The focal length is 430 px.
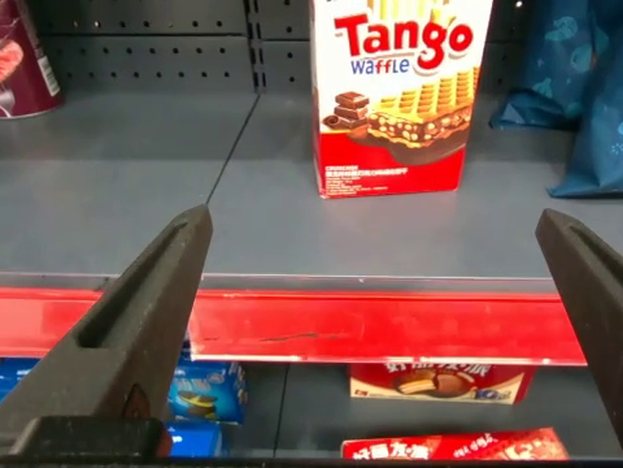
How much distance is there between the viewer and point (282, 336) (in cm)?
27.7

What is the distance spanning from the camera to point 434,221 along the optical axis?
0.984ft

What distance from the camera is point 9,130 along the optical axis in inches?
17.18

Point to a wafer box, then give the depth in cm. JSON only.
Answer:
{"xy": [395, 92], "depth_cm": 28.6}

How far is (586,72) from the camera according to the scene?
0.354m

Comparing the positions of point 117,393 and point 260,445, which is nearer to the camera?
point 117,393

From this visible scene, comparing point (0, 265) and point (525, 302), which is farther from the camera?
point (0, 265)

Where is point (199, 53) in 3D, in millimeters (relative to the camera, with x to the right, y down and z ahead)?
(-125, -203, 487)

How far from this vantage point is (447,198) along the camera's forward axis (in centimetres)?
32.0

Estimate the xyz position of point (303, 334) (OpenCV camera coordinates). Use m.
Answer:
(-0.004, 0.065, 0.276)

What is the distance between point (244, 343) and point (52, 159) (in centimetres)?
25.6

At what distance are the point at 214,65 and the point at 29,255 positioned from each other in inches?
11.46

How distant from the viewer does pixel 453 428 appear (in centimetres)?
59.7

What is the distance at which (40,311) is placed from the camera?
0.287 m

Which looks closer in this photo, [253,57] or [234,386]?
[253,57]

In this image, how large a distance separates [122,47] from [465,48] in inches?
15.52

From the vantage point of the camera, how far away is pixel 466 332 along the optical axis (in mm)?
265

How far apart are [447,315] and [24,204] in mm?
328
